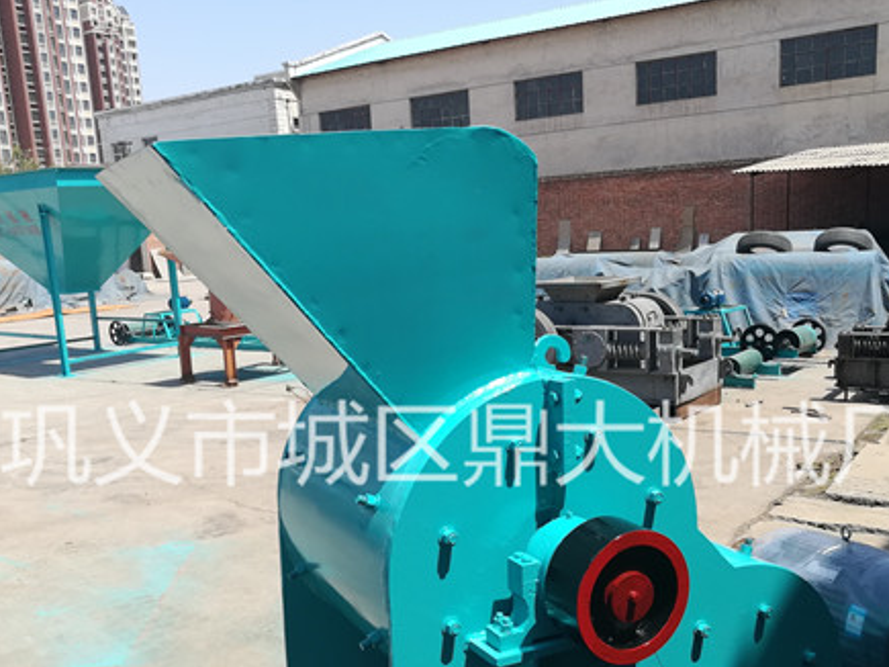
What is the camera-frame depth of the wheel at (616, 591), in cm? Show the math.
Edge pixels: (614, 517), (614, 665)
Real size across the view ≈ 26.4 cm
Size in the image = 665 - 517 = 148 px
Focal length ≈ 920 px
Depth = focal length * real size / size in the image = 920 * 26.4 / 148 = 164.1 cm
